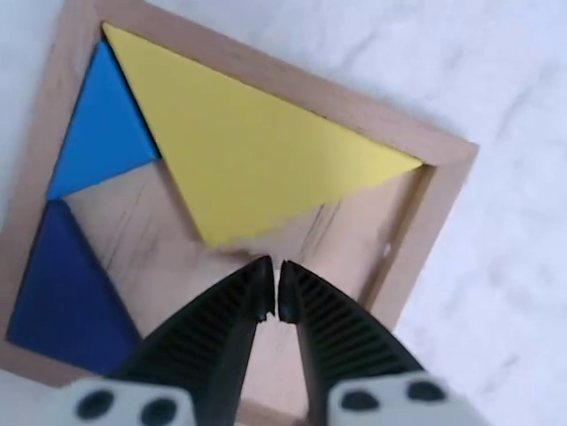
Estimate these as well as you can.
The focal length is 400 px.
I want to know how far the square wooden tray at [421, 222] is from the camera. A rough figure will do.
13 centimeters
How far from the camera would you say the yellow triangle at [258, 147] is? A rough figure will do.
12 centimeters
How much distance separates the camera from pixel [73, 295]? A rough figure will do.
13 centimeters
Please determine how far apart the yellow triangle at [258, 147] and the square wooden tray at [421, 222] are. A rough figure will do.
6 centimeters
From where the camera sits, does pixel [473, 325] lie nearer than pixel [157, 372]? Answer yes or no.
no
